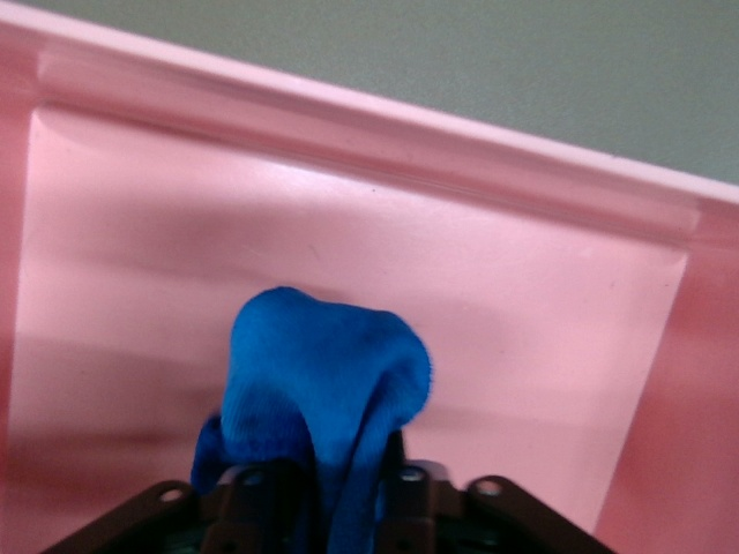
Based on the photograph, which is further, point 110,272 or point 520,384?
point 520,384

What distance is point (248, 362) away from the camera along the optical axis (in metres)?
0.152

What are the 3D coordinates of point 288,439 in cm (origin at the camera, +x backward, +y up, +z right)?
(-14.1, -5.1, -2.7)

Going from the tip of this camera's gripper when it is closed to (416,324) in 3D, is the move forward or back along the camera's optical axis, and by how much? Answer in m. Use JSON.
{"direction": "forward", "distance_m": 0.036}

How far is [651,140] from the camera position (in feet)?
0.637

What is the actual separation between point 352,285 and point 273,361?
0.058m

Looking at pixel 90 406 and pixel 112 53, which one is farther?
pixel 90 406

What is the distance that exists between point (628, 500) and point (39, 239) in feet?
0.958

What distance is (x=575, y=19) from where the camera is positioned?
0.181 m

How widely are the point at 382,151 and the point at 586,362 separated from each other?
14.0 cm

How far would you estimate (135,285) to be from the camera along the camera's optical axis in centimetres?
18.8

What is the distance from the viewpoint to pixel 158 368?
196 mm

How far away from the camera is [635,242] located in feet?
0.661

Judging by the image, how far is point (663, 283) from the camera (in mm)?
207

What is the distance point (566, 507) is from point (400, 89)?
0.719 ft

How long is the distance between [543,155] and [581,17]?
10.8 centimetres

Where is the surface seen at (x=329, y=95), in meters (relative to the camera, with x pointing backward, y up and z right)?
(-0.106, 0.044, -0.010)

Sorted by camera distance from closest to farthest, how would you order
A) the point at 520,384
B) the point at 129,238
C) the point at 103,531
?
1. the point at 103,531
2. the point at 129,238
3. the point at 520,384

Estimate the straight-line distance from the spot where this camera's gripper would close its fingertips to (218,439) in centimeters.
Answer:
5.0

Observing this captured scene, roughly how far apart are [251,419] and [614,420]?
0.178 meters

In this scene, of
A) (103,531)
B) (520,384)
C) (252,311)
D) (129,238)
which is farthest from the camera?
(520,384)

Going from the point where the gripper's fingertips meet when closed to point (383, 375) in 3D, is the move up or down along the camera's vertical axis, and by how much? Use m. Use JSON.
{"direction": "up", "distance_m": 0.029}

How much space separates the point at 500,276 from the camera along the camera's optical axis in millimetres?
199

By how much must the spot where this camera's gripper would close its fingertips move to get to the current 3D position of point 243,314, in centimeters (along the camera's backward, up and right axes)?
(-0.1, 4.7, -3.7)

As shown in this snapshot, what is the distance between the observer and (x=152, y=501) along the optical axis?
10.6 cm

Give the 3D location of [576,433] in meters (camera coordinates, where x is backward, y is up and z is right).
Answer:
(-0.220, -0.077, 0.101)

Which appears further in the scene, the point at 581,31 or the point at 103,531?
the point at 581,31
